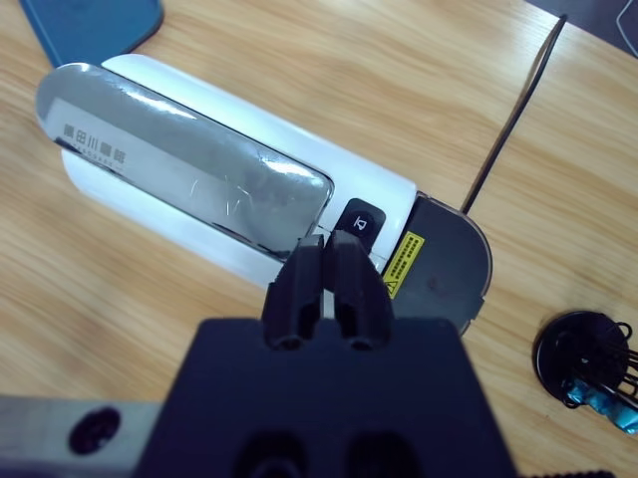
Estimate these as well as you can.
Depth estimate for the silver lid near <190, 164>, please. (Unit: centimetres) Leave out the unit.
15.0
Point to the black button.
<361, 222>
